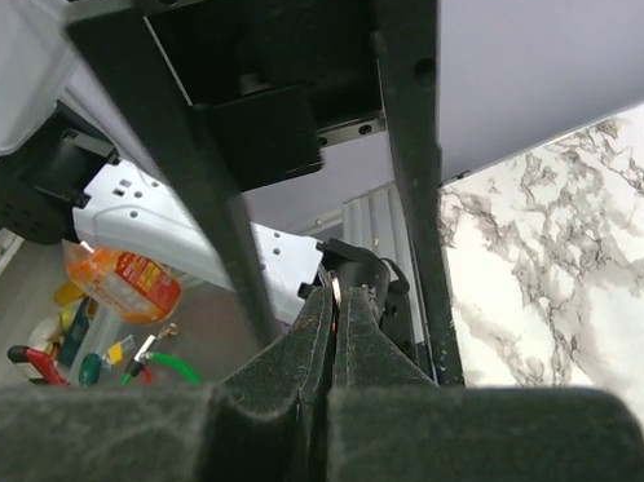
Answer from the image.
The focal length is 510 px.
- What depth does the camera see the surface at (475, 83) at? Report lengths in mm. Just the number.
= 607
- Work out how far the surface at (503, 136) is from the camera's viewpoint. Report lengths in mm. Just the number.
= 652
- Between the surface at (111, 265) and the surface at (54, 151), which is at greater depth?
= surface at (111, 265)
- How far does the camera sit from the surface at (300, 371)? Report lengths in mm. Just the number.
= 87
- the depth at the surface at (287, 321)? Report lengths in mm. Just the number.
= 442
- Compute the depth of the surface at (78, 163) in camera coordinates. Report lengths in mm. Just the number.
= 411
